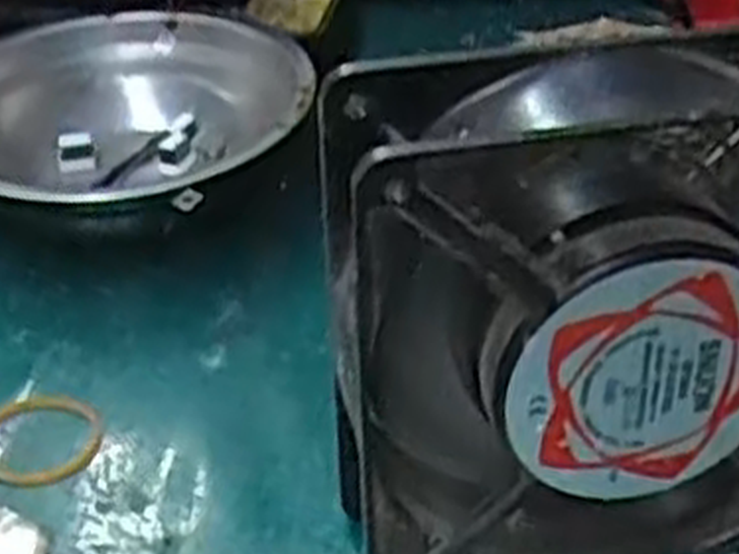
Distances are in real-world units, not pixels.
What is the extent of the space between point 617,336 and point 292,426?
0.381ft

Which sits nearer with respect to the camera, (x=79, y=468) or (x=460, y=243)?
(x=460, y=243)

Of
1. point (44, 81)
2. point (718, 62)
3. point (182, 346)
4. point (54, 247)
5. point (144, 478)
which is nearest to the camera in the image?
point (718, 62)

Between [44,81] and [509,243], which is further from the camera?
[44,81]

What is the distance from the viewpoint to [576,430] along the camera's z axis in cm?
26.4

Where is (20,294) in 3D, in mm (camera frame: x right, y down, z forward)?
(-106, 5, 393)

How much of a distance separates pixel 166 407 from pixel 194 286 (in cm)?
4.9

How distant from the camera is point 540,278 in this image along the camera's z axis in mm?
242

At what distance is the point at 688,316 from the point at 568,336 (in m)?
0.025

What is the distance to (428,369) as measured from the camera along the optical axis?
0.940 ft

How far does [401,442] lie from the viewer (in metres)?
0.299

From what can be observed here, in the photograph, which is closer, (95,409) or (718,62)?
(718,62)

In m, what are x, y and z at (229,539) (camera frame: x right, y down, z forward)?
(-0.034, 0.063, 0.309)

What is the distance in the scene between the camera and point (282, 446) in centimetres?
33.6

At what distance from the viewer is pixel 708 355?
0.260m

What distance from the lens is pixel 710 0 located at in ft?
5.537

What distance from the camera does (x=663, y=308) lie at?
0.250m

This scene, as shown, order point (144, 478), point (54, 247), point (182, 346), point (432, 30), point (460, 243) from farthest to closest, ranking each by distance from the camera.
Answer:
point (432, 30) → point (54, 247) → point (182, 346) → point (144, 478) → point (460, 243)

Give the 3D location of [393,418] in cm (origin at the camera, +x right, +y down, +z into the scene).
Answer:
(0.5, 3.3, 29.6)

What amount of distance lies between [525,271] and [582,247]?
0.72 inches

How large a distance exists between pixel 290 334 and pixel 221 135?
111 mm

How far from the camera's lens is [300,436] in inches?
13.27
